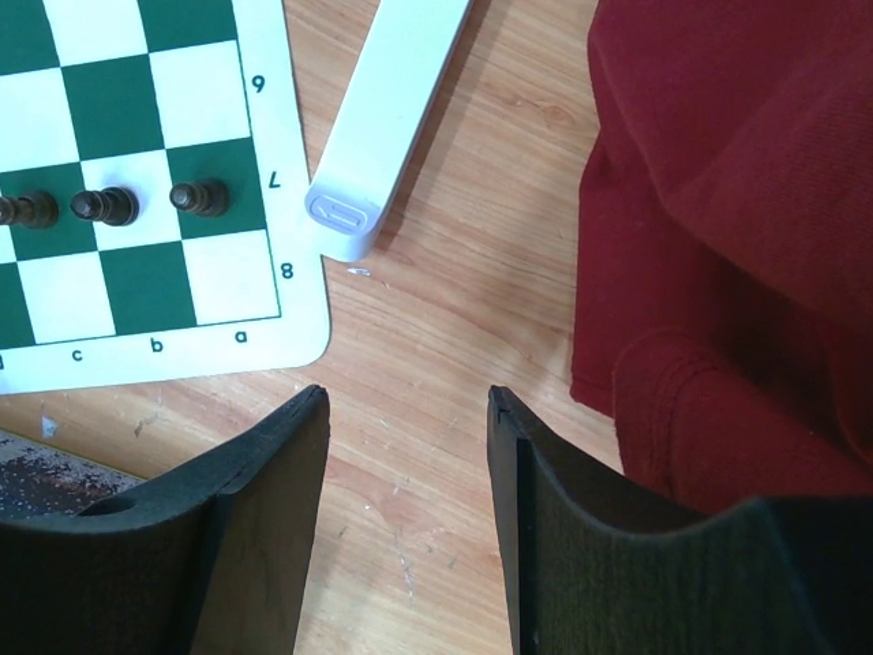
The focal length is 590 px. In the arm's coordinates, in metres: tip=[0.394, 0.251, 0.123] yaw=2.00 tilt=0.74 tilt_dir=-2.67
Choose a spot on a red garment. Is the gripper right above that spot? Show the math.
Red garment: pixel (794, 354)
Going straight down, the gripper lands at: (426, 342)
Error right in the picture ≈ 0.119 m
Error up in the picture ≈ 0.006 m (measured parallel to the ground, though from here the point appears below the landing spot)
Picture right, in the arm's axes = (cos(yaw), sin(yaw)) = (cos(2.00), sin(2.00)) = (-0.416, 0.909)
Picture up, in the arm's axes = (-sin(yaw), cos(yaw)) = (-0.909, -0.416)
Move = error right × picture right + error up × picture up = 0.119 × (-0.416, 0.909) + 0.006 × (-0.909, -0.416) = (-0.055, 0.106) m
Goal = tip + move = (0.394, 0.251) + (-0.055, 0.106) = (0.339, 0.357) m
Length of the move = √((-0.055)² + 0.106²) = 0.119 m
Lined up (within 0.02 m)? 0.119 ≥ 0.02, so no
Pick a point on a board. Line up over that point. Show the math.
Board: pixel (59, 98)
Going straight down, the gripper lands at: (426, 342)
Error right in the picture ≈ -0.148 m
Error up in the picture ≈ 0.100 m
Picture right, in the arm's axes = (cos(yaw), sin(yaw)) = (cos(2.00), sin(2.00)) = (-0.416, 0.909)
Picture up, in the arm's axes = (-sin(yaw), cos(yaw)) = (-0.909, -0.416)
Move = error right × picture right + error up × picture up = -0.148 × (-0.416, 0.909) + 0.100 × (-0.909, -0.416) = (-0.029, -0.176) m
Goal = tip + move = (0.394, 0.251) + (-0.029, -0.176) = (0.365, 0.075) m
Length of the move = √((-0.029)² + (-0.176)²) = 0.178 m
Lined up before moving (within 0.02 m)? 0.178 ≥ 0.02, so no
